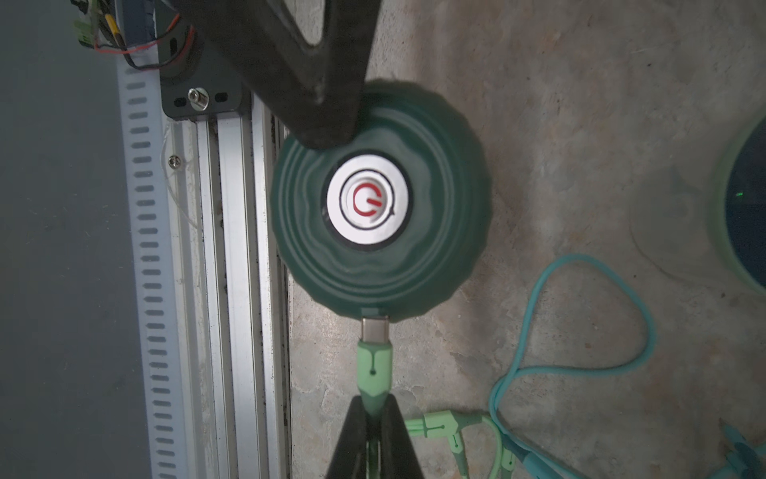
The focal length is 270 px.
How far to go forward till I'm level with the red power symbol near (365, 185)? Use centimeters.
Answer: 1.6 centimetres
Gripper-to-red power symbol near (365, 185) alignment offset, please. Use centimeters.
Answer: left by 0.2 centimetres, up by 6.9 centimetres
